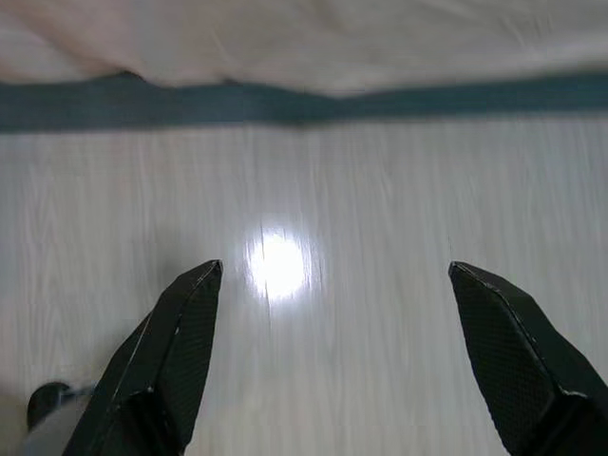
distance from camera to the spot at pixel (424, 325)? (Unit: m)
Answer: I'd estimate 0.742 meters.
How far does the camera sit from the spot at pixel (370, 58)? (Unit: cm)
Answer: The spot at pixel (370, 58) sits about 49.4 centimeters away.
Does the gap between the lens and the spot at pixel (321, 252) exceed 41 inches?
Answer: no
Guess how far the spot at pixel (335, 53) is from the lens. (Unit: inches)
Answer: 19.0 inches from the camera.
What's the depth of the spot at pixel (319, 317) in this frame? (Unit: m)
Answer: I'd estimate 0.717 meters.
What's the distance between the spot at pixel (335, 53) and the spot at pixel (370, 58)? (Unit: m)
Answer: roughly 0.046 meters
